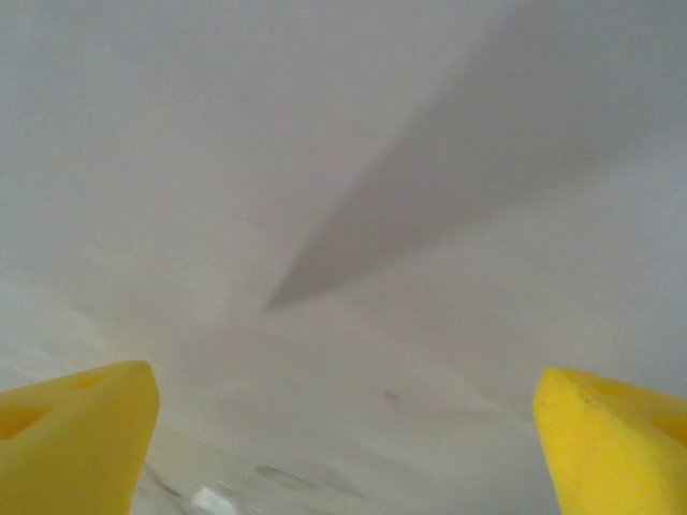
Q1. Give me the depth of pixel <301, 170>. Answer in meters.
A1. 0.104

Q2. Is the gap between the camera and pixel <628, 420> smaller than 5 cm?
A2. Nope.

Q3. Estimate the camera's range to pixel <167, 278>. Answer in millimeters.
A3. 102

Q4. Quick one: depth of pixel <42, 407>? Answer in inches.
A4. 2.8

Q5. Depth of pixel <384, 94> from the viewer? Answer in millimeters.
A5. 105

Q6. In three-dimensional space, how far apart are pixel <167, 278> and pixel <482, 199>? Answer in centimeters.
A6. 8.1

